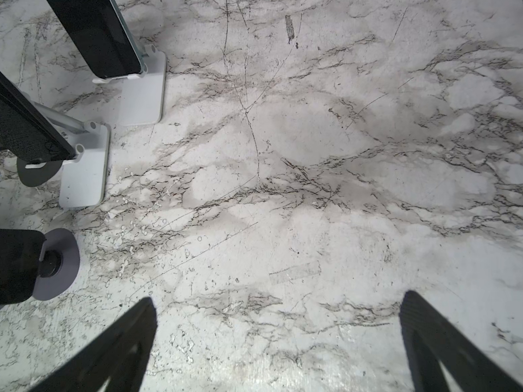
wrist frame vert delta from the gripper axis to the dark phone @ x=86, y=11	Up: 134 millimetres
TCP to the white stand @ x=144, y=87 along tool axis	295 millimetres
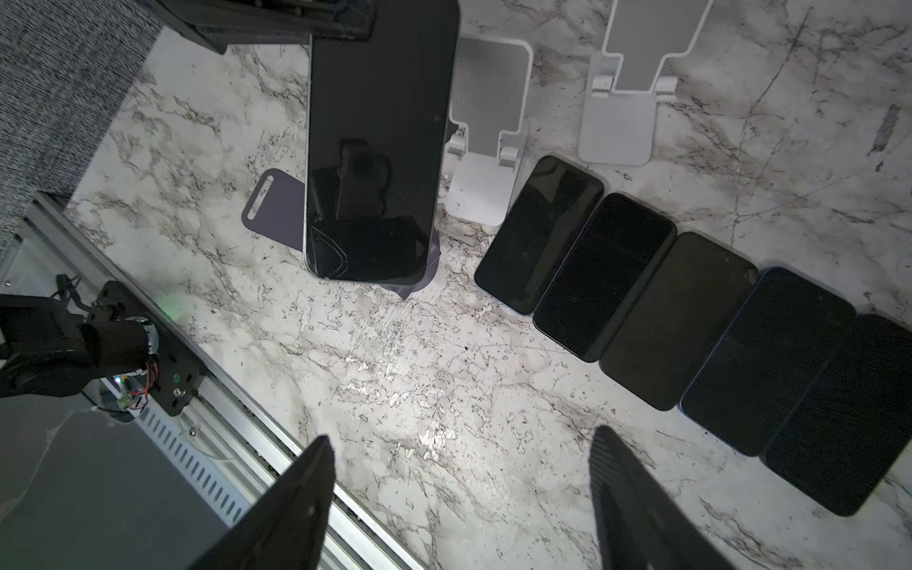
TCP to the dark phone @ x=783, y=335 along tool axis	155 millimetres
